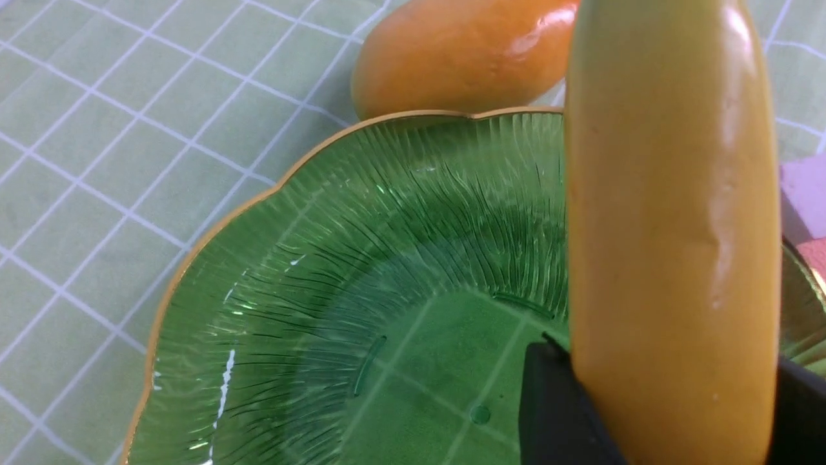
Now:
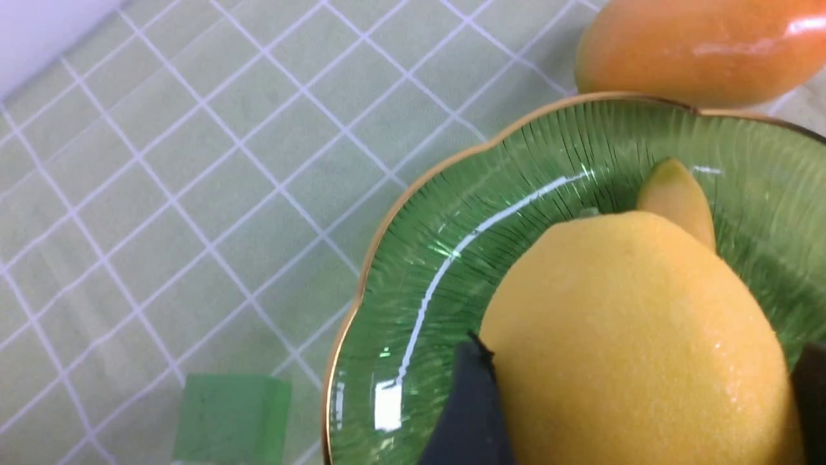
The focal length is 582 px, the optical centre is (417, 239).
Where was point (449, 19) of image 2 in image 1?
[229, 82]
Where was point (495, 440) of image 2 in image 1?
on the gripper
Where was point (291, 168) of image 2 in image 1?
[72, 267]
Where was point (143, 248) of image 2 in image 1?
out of view
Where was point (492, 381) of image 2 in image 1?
on the gripper
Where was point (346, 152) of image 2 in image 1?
[132, 235]
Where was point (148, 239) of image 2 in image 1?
out of view
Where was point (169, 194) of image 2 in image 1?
out of view
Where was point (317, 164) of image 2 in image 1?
[102, 255]
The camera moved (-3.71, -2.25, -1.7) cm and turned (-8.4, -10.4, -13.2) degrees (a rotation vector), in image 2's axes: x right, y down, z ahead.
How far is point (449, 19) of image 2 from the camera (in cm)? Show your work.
Same point in image 1: (229, 82)
Lens distortion: small
With the camera's turn undone = (229, 82) rotated by (8.4, 10.4, 13.2) degrees = (383, -34)
Shift in x = 383 − 449 = -66 px
Pixels from centre = 383 − 417 = -34 px
Depth = (focal length × move right − pixels from centre × move ahead) / shift = (582 × (-3.71) − (-34) × (-1.7)) / (-66) = (-2159.22 − 57.8) / (-66) = -2217.02 / (-66) = 33.6 cm
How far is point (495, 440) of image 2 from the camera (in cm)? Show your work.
Same point in image 1: it moves with the camera, so can't triangulate
Estimated depth ≈ 7.9 cm
